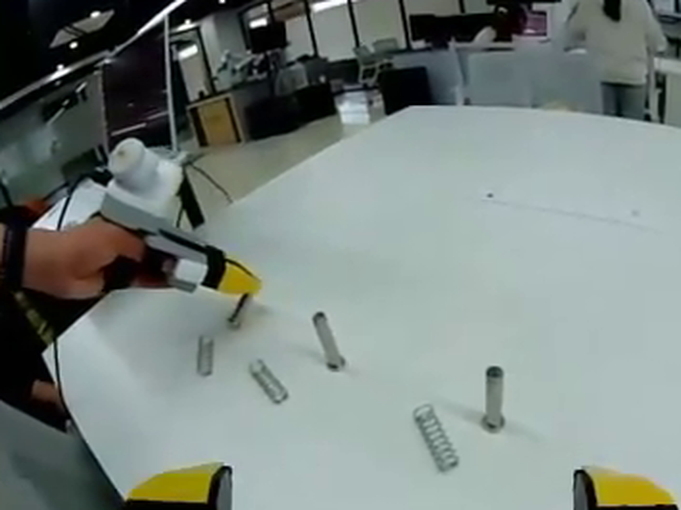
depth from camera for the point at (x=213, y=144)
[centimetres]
534.9
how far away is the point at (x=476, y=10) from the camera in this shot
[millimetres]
4733
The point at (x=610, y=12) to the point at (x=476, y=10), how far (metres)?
3.728
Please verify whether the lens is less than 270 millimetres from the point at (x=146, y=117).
no
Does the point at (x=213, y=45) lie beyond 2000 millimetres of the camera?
yes
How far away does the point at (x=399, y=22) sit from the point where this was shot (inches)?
204.9
